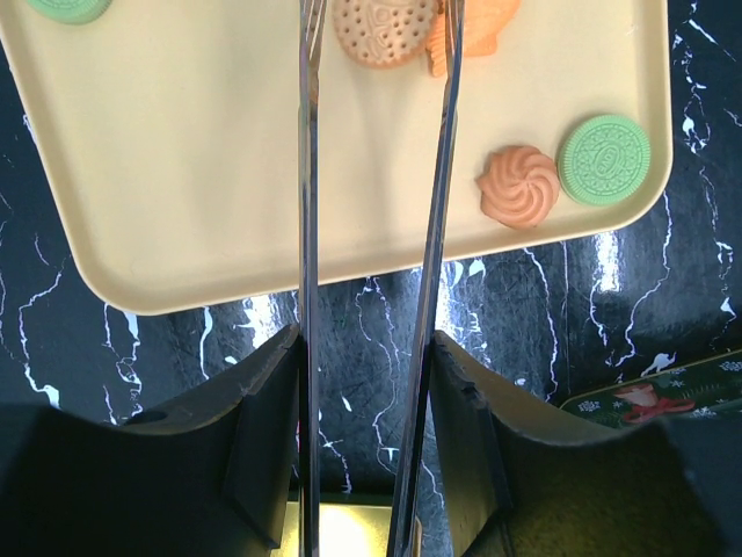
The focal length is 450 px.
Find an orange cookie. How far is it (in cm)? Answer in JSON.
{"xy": [383, 34], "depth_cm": 20.6}
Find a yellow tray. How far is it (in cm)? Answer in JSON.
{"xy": [160, 105], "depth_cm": 22.5}
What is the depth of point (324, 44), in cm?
22.0
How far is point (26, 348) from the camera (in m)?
0.255
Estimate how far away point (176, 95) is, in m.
0.224
